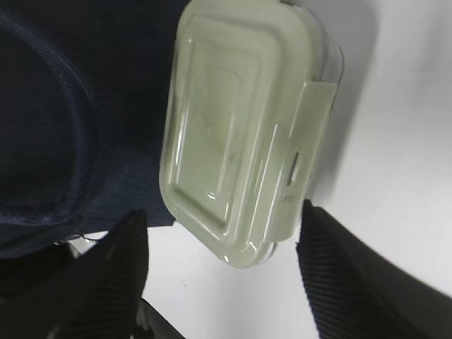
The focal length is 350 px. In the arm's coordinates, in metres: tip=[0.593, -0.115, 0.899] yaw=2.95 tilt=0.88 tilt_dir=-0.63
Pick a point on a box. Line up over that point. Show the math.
Box: pixel (234, 121)
Spot straight below the gripper: (366, 187)
Gap right in the image ≈ -0.044 m
Gap up in the image ≈ 0.038 m
Image right, in the arm's axes = (cos(yaw), sin(yaw)) = (cos(2.95), sin(2.95)) = (-0.982, 0.190)
Image up, in the arm's axes = (-sin(yaw), cos(yaw)) = (-0.190, -0.982)
Move = gap right × image right + gap up × image up = -0.044 × (-0.982, 0.190) + 0.038 × (-0.190, -0.982) = (0.036, -0.046) m
New position = tip + move = (0.593, -0.115) + (0.036, -0.046) = (0.629, -0.161) m
Distance to move = √(0.036² + (-0.046)²) = 0.058 m
Lined up already (within 0.02 m)? 0.058 ≥ 0.02, so no
